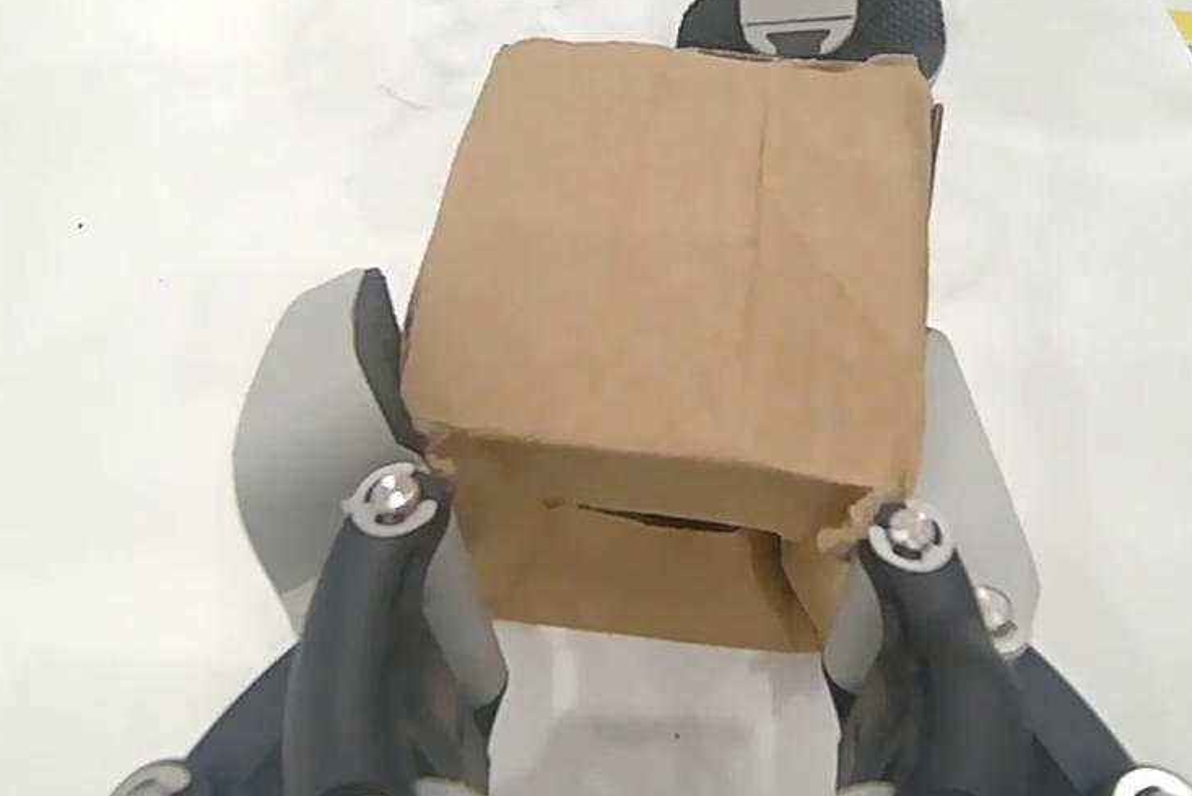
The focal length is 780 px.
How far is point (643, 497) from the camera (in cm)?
10.2
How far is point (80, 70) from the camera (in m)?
0.249
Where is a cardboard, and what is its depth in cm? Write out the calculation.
Location: (674, 301)
Edge pixels: (409, 328), (922, 360)
Size in pixels = sqrt((922 - 409)^2 + (360 - 328)^2) = 514 px
Actual size ≈ 6.8 cm
Distance from the camera = focal length * actual size / size in pixels = 780 * 6.8 / 514 = 10.3 cm
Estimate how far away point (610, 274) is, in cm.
11.1
